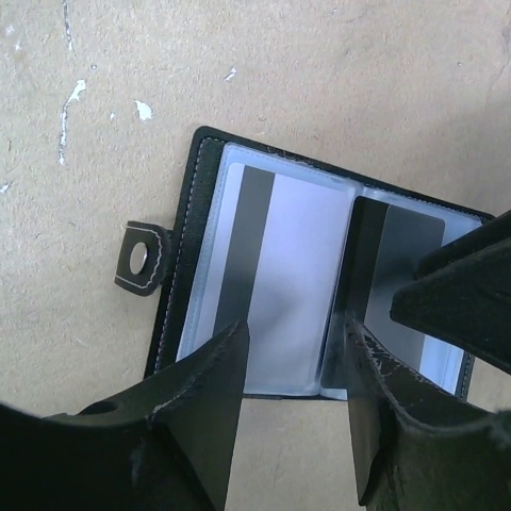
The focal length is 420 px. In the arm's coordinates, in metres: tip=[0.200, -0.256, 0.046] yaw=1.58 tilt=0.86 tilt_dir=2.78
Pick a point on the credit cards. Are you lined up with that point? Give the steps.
Credit cards: at (292, 287)
Where the gripper would land if lowered vertically: (274, 316)
Offset right in the picture: about 0.008 m
Offset up in the picture: about 0.011 m
Picture right, in the arm's axes = (cos(yaw), sin(yaw)) = (cos(1.58), sin(1.58)) = (-0.009, 1.000)
Picture up, in the arm's axes = (-sin(yaw), cos(yaw)) = (-1.000, -0.009)
Move = offset right * picture right + offset up * picture up = 0.008 * (-0.009, 1.000) + 0.011 * (-1.000, -0.009) = (-0.011, 0.008) m
New position = tip + move = (0.200, -0.256) + (-0.011, 0.008) = (0.189, -0.248) m
Length of the move = sqrt((-0.011)^2 + 0.008^2) = 0.014 m
Lined up (within 0.02 m)? 0.014 < 0.02, so yes
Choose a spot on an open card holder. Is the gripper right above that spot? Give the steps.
Open card holder: at (209, 149)
Where the gripper would land if lowered vertically: (274, 316)
Offset right in the picture: about -0.025 m
Offset up in the picture: about 0.065 m
Picture right, in the arm's axes = (cos(yaw), sin(yaw)) = (cos(1.58), sin(1.58)) = (-0.009, 1.000)
Picture up, in the arm's axes = (-sin(yaw), cos(yaw)) = (-1.000, -0.009)
Move = offset right * picture right + offset up * picture up = -0.025 * (-0.009, 1.000) + 0.065 * (-1.000, -0.009) = (-0.065, -0.026) m
New position = tip + move = (0.200, -0.256) + (-0.065, -0.026) = (0.135, -0.282) m
Length of the move = sqrt((-0.065)^2 + (-0.026)^2) = 0.070 m
Lined up (within 0.02 m)? 0.070 >= 0.02, so no
